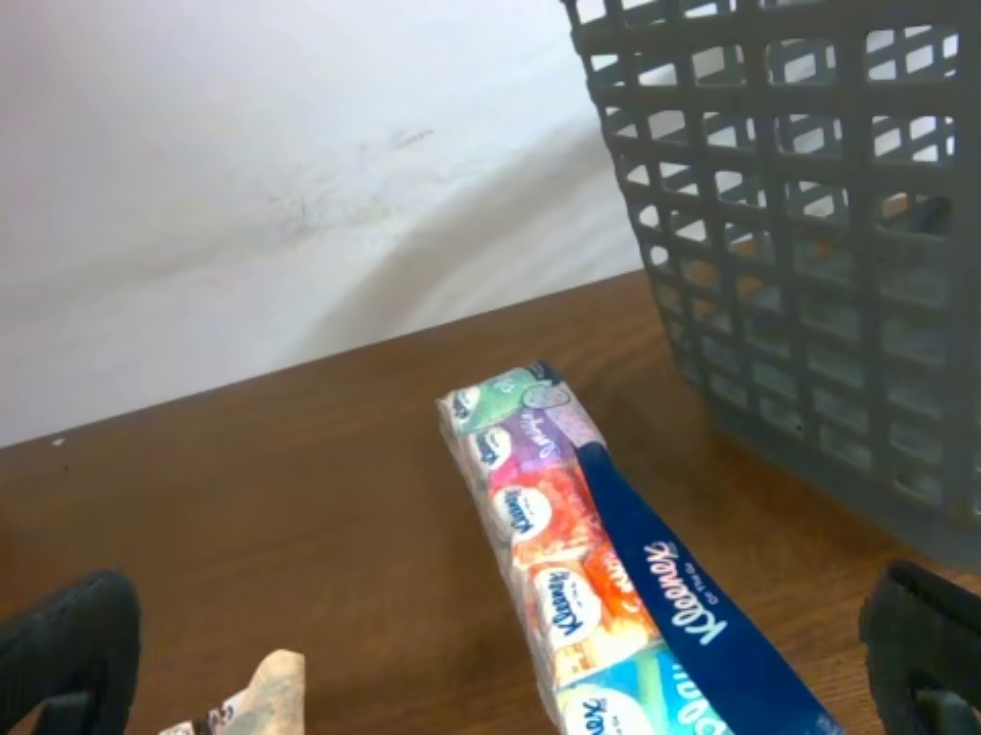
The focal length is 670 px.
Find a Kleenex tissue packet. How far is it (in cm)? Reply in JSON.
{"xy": [661, 664], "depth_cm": 21.4}
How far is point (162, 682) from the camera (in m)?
0.338
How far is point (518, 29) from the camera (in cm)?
52.3
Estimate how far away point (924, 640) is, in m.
0.082
